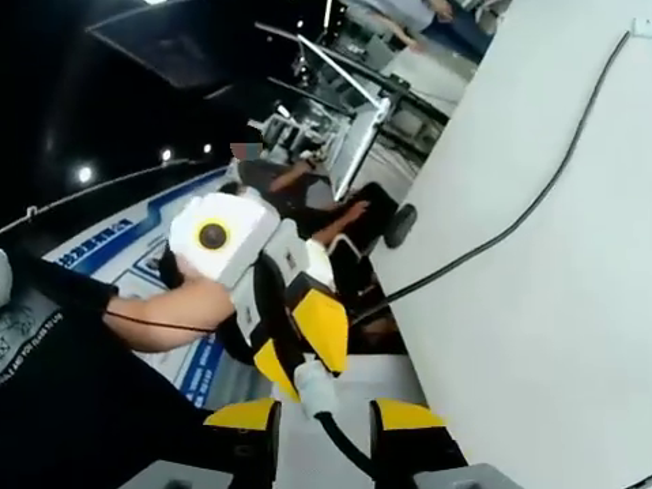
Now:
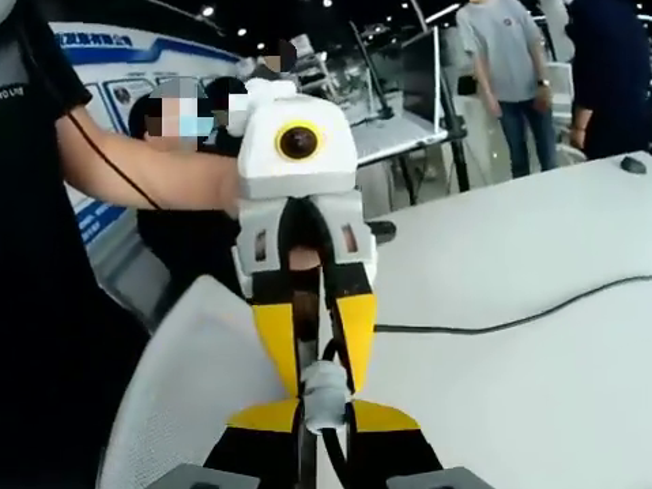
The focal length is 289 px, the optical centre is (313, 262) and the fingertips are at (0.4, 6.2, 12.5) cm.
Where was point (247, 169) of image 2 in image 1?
[209, 273]
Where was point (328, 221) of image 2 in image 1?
[277, 260]
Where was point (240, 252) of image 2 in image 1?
[241, 327]
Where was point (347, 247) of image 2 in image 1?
[291, 268]
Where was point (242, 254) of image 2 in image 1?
[242, 327]
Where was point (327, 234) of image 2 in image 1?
[278, 271]
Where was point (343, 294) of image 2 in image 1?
[296, 305]
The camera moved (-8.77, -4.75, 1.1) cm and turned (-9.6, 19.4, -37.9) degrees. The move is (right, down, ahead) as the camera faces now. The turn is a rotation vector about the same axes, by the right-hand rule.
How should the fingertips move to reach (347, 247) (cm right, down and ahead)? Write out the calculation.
In image 1: (291, 268)
Lens distortion: small
Without the rotation = (291, 268) rotated by (9.6, -19.4, 37.9) degrees = (210, 171)
Shift in x = 210 − 347 = -137 px
Pixels from centre = 210 − 313 = -103 px
Depth = (focal length × move right − pixels from centre × move ahead) / shift = (289 × (-8.77) − (-103) × 1.1) / (-137) = (-2534.53 − (-113.3)) / (-137) = -2421.23 / (-137) = 17.7 cm
Right of the camera = (x − centre x) × depth / focal length = (347 − 313) × 17.7 / 289 = 2.1 cm
Down from the camera = (y − centre y) × depth / focal length = (247 − 262) × 17.7 / 289 = -0.9 cm
Offset = (right, down, depth) − fingertips = (2.1, -0.9, 17.7) − (0.4, 6.2, 12.5) = (1.7, -7.1, 5.2) cm
Is that point where the fingertips would close? no
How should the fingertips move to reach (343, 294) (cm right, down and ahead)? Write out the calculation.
In image 1: (296, 305)
Lens distortion: small
Without the rotation = (296, 305) rotated by (9.6, -19.4, 37.9) degrees = (190, 206)
Shift in x = 190 − 343 = -153 px
Pixels from centre = 190 − 313 = -123 px
Depth = (focal length × move right − pixels from centre × move ahead) / shift = (289 × (-8.77) − (-123) × 1.1) / (-153) = (-2534.53 − (-135.3)) / (-153) = -2399.23 / (-153) = 15.7 cm
Right of the camera = (x − centre x) × depth / focal length = (343 − 313) × 15.7 / 289 = 1.6 cm
Down from the camera = (y − centre y) × depth / focal length = (294 − 262) × 15.7 / 289 = 1.7 cm
Offset = (right, down, depth) − fingertips = (1.6, 1.7, 15.7) − (0.4, 6.2, 12.5) = (1.2, -4.5, 3.2) cm
Is that point where the fingertips would close? no
